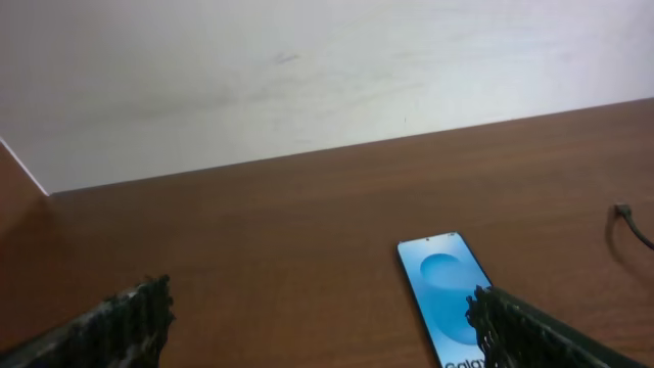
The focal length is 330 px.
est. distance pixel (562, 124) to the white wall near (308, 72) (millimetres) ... 438
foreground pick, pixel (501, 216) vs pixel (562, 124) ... pixel (501, 216)
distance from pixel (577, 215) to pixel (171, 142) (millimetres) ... 627
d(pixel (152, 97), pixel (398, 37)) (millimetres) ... 415
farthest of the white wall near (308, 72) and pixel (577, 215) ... white wall near (308, 72)
